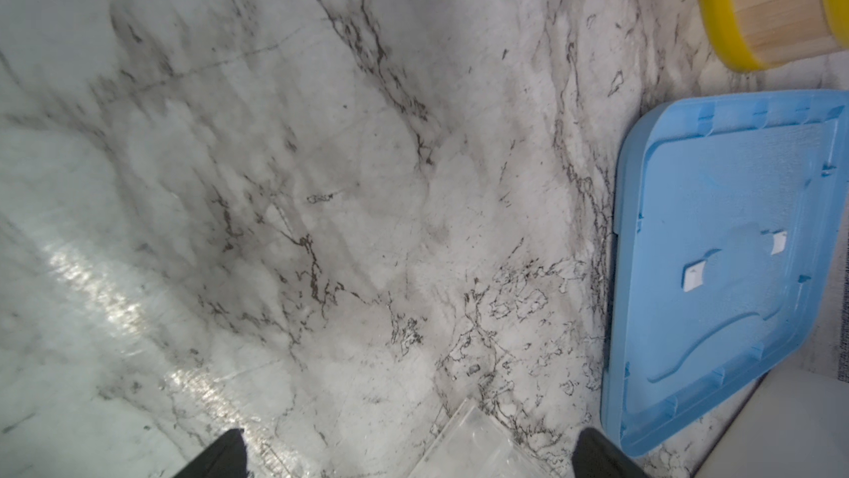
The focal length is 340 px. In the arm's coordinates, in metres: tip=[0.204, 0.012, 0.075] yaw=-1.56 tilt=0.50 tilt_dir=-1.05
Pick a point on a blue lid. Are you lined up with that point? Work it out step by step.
Blue lid: pixel (736, 166)
Going straight down, the gripper lands at: (339, 340)
Error right in the picture ≈ 0.317 m
Error up in the picture ≈ 0.076 m
Picture right, in the arm's axes = (cos(yaw), sin(yaw)) = (cos(-1.56), sin(-1.56)) = (0.011, -1.000)
Picture up, in the arm's axes = (-sin(yaw), cos(yaw)) = (1.000, 0.011)
Move = error right × picture right + error up × picture up = 0.317 × (0.011, -1.000) + 0.076 × (1.000, 0.011) = (0.079, -0.316) m
Goal = tip + move = (0.204, 0.012) + (0.079, -0.316) = (0.283, -0.304) m
Distance to move = √(0.079² + (-0.316)²) = 0.326 m
Lined up (within 0.02 m)? 0.326 ≥ 0.02, so no
